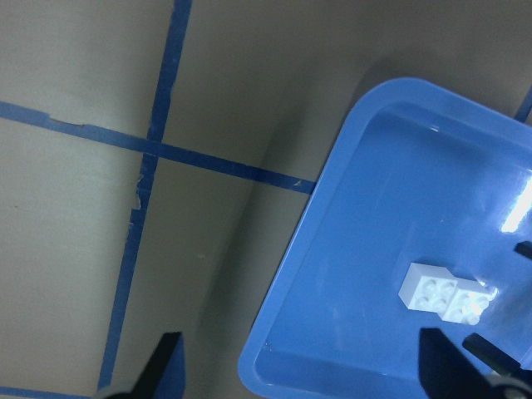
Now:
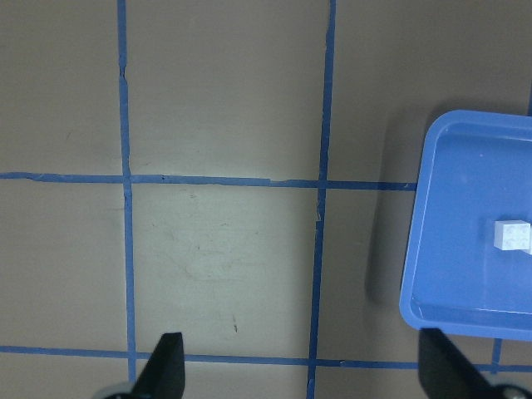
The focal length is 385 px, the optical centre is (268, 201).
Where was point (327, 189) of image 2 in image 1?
[161, 159]
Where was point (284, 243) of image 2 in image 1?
[68, 234]
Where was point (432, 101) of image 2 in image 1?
[379, 49]
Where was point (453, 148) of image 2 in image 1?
[387, 140]
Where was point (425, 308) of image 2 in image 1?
[278, 364]
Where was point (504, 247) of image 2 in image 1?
[411, 305]
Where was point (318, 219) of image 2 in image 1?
[137, 205]
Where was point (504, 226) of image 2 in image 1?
[422, 278]
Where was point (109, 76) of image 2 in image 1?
out of view
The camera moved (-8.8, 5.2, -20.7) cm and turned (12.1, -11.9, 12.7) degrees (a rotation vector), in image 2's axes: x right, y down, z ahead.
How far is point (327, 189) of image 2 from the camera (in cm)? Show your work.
In image 1: (161, 159)
Lens distortion: small
Without the rotation = (161, 159) rotated by (-12.1, 11.9, -12.7) degrees = (245, 255)
Shift in x = 245 - 327 = -82 px
Pixels from centre = 245 - 268 = -23 px
Depth = (focal length * move right - pixels from centre * move ahead) / shift = (385 * (-8.8) - (-23) * (-20.7)) / (-82) = (-3388 - 476.1) / (-82) = -3864.1 / (-82) = 47.1 cm
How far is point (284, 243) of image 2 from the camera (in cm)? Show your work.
In image 1: (68, 234)
Lens distortion: small
Without the rotation = (68, 234) rotated by (-12.1, 11.9, -12.7) degrees = (173, 346)
Shift in x = 173 - 284 = -111 px
Pixels from centre = 173 - 268 = -95 px
Depth = (focal length * move right - pixels from centre * move ahead) / shift = (385 * (-8.8) - (-95) * (-20.7)) / (-111) = (-3388 - 1966.5) / (-111) = -5354.5 / (-111) = 48.2 cm
